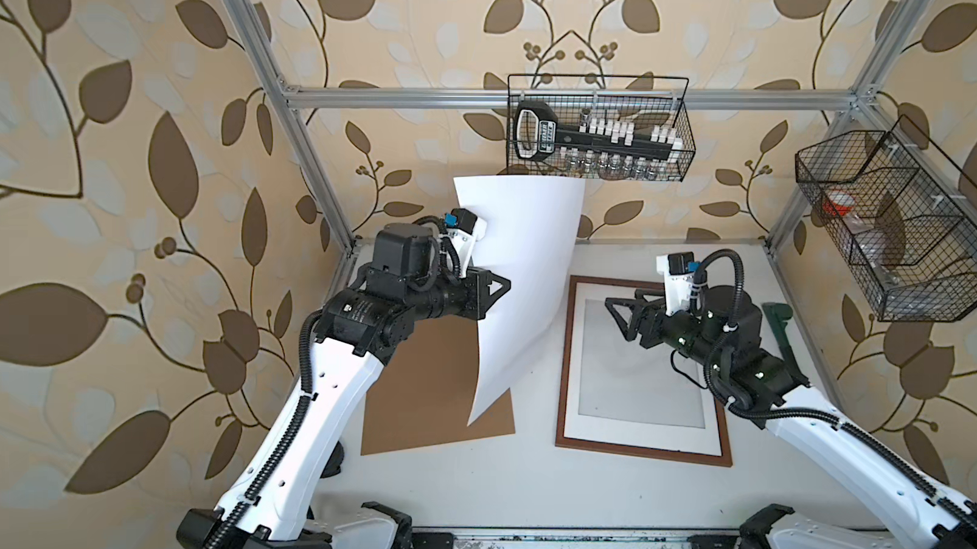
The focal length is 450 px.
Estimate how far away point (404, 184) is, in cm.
112.5
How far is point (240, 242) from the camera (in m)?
0.836
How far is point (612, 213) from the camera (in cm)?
119.9
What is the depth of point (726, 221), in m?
1.217
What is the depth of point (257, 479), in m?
0.390
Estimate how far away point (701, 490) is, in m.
0.865
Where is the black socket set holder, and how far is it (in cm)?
(538, 132), 86.2 cm
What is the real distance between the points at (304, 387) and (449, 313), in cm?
20.8
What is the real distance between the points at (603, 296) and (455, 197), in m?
0.565
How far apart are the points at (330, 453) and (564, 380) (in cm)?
58.2
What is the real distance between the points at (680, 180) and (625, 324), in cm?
38.3
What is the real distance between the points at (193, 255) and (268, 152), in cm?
30.7
